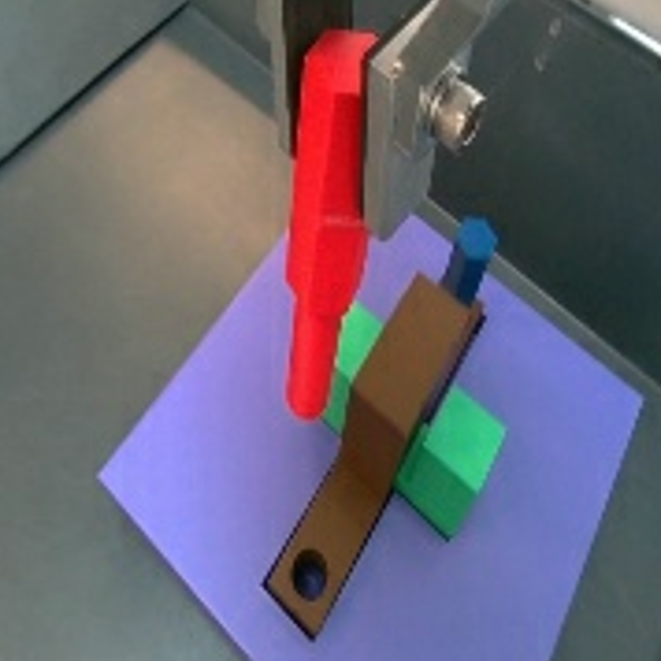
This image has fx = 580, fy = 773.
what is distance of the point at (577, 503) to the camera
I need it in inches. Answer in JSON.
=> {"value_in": 13.0}
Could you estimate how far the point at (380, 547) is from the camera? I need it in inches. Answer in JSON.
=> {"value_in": 12.4}
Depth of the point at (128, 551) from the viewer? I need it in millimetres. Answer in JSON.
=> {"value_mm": 356}
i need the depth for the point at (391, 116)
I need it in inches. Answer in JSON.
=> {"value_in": 4.8}
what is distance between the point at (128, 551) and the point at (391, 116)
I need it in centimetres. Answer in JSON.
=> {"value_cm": 30.3}
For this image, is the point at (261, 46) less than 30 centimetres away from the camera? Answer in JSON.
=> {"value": false}
